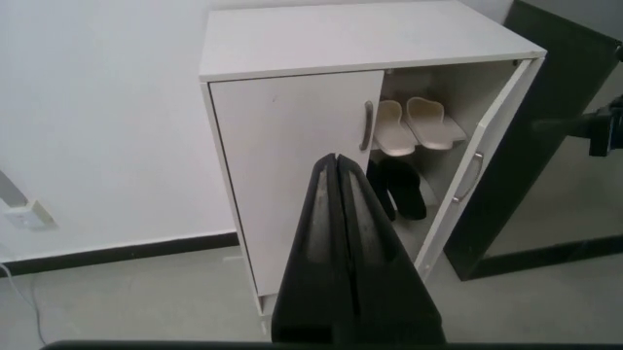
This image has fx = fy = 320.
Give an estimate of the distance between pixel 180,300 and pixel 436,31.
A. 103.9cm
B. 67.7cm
A. 103.9cm

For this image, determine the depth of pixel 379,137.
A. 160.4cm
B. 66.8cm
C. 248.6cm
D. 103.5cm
B. 66.8cm

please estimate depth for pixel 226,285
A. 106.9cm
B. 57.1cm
A. 106.9cm

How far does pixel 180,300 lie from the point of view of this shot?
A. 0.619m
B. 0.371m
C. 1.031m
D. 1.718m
C. 1.031m

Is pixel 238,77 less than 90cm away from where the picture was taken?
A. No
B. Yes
B. Yes

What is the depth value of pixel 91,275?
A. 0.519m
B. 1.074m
B. 1.074m

